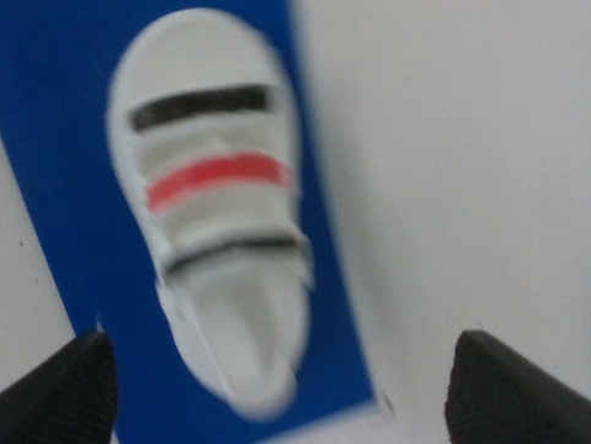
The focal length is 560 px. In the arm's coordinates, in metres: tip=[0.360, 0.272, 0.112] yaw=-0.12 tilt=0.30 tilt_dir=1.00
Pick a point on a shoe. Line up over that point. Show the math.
Shoe: at (212, 234)
Where the gripper would land: (253, 307)
Gap right in the picture ~ -0.013 m
Gap up in the picture ~ 0.024 m
Picture right, in the arm's axes = (cos(yaw), sin(yaw)) = (cos(-0.12), sin(-0.12)) = (0.993, -0.120)
Picture up, in the arm's axes = (-sin(yaw), cos(yaw)) = (0.120, 0.993)
Move = gap right * picture right + gap up * picture up = -0.013 * (0.993, -0.120) + 0.024 * (0.120, 0.993) = (-0.010, 0.025) m
Goal = tip + move = (0.360, 0.272) + (-0.010, 0.025) = (0.350, 0.297) m
Distance to move = sqrt((-0.010)**2 + 0.025**2) = 0.027 m
Lined up to begin with (within 0.02 m)? 0.027 >= 0.02, so no
